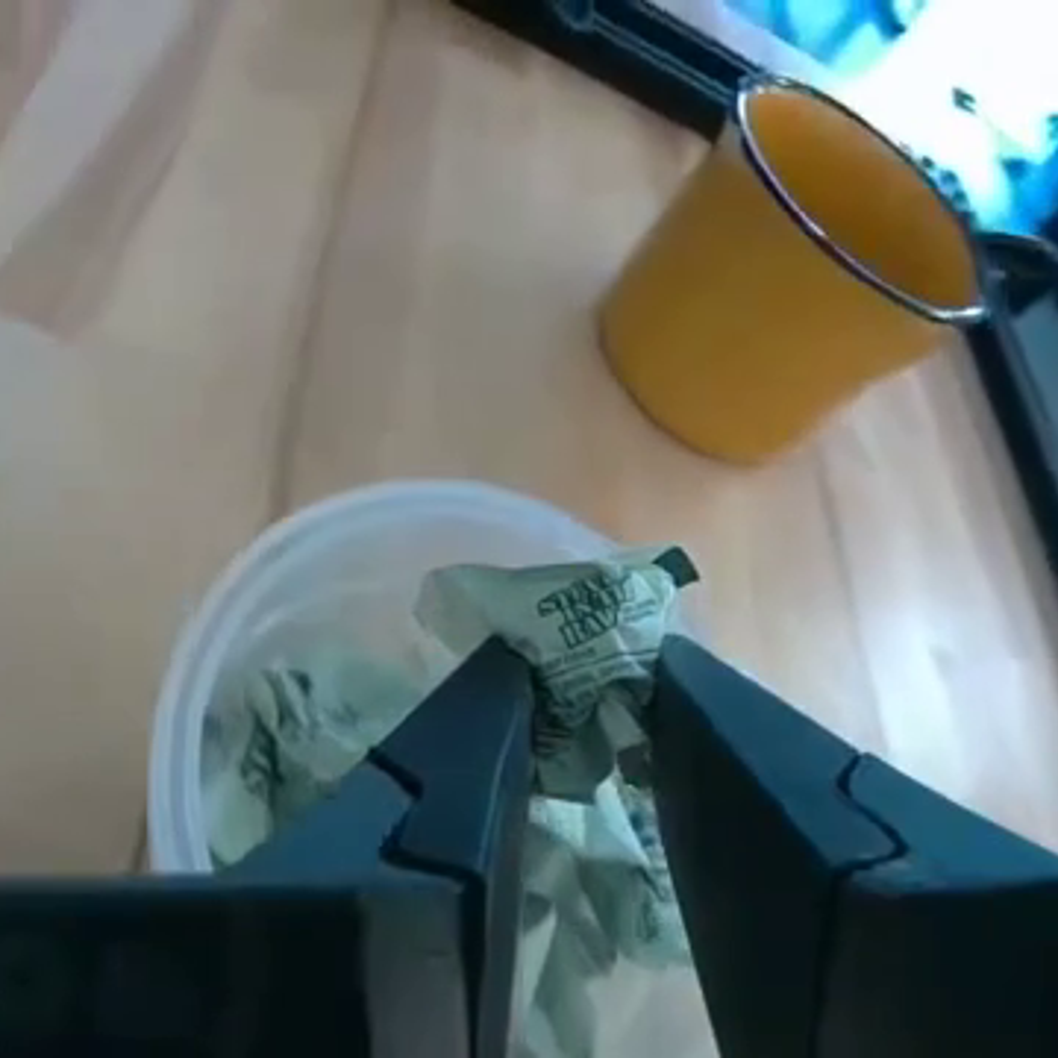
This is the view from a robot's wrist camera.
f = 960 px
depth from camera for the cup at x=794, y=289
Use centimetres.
Roughly 29.6 centimetres from the viewpoint.
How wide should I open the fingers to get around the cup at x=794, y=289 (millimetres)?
About 95 millimetres.
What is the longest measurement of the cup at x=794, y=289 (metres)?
Probably 0.133 metres.
